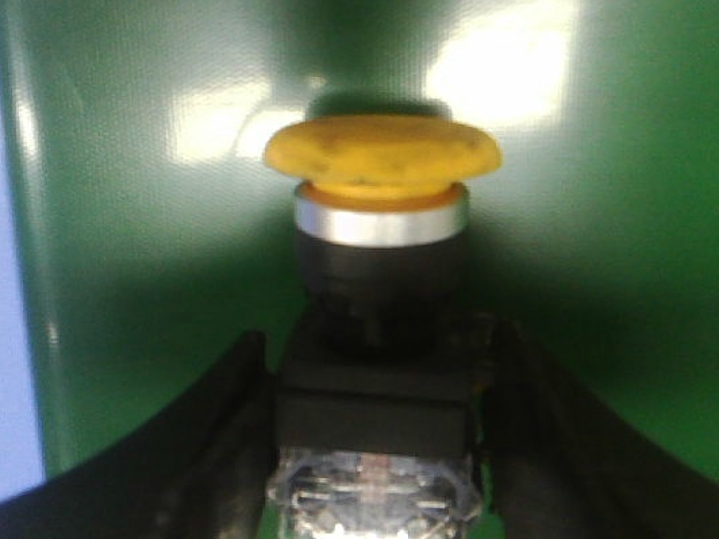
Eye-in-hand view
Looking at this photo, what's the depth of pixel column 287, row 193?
12.9 centimetres

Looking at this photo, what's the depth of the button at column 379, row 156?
9.6 centimetres

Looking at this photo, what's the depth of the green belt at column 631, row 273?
13.0 centimetres

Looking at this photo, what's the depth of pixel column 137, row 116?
12.6 centimetres

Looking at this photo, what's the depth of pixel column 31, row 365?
14.8 centimetres

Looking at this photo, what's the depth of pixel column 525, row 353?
10.6 centimetres

